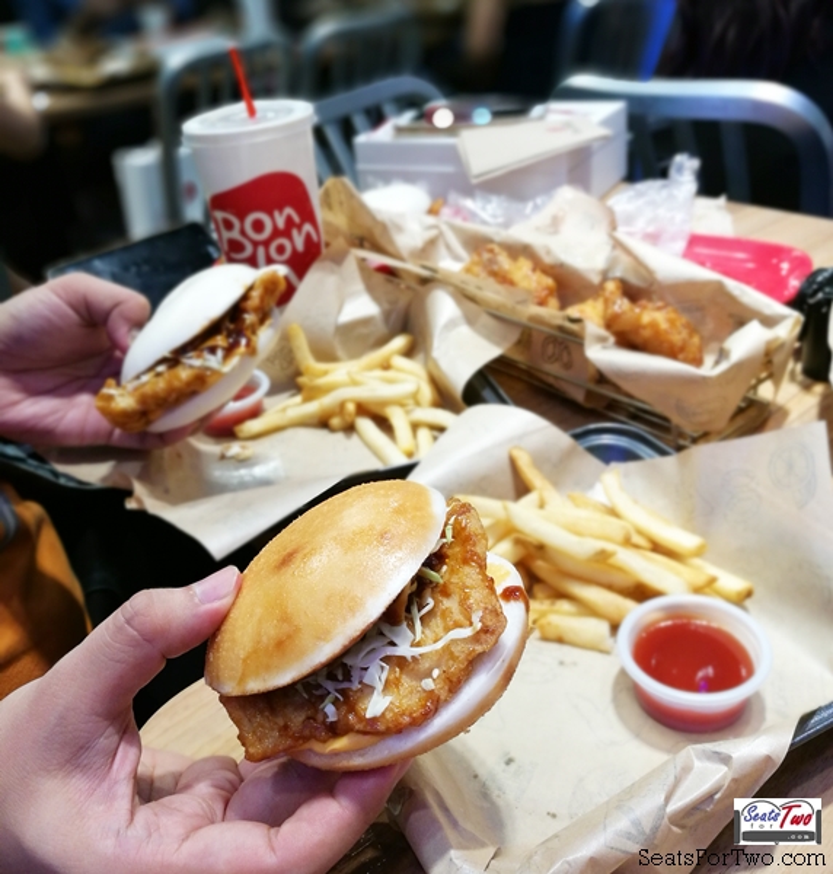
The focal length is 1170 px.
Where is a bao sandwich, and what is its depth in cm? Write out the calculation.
Position in the image: (369, 630)
Edge pixels: (229, 714), (494, 557)
Apparent span = √((494 − 229)² + (714 − 557)²) = 308 px
Real span ≈ 9.3 cm
Distance = focal length × real span / apparent span = 1170 × 9.3 / 308 = 35.3 cm
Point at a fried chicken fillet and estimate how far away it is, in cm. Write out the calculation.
Position in the image: (409, 680)
Edge pixels: (249, 759), (488, 576)
Apparent span = √((488 − 249)² + (759 − 576)²) = 301 px
Real span ≈ 9.2 cm
Distance = focal length × real span / apparent span = 1170 × 9.2 / 301 = 35.8 cm
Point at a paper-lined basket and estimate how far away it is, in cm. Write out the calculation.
Position in the image: (580, 345)
Edge pixels: (322, 197), (776, 385)
Apparent span = √((776 − 322)² + (385 − 197)²) = 491 px
Real span ≈ 23.4 cm
Distance = focal length × real span / apparent span = 1170 × 23.4 / 491 = 55.8 cm
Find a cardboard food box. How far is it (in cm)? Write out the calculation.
Position in the image: (517, 182)
Edge pixels: (357, 165), (625, 153)
Apparent span = √((625 − 357)² + (165 − 153)²) = 268 px
Real span ≈ 17.6 cm
Distance = focal length × real span / apparent span = 1170 × 17.6 / 268 = 76.8 cm
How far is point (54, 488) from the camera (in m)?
0.521
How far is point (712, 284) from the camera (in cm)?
54.3
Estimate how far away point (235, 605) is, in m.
0.360
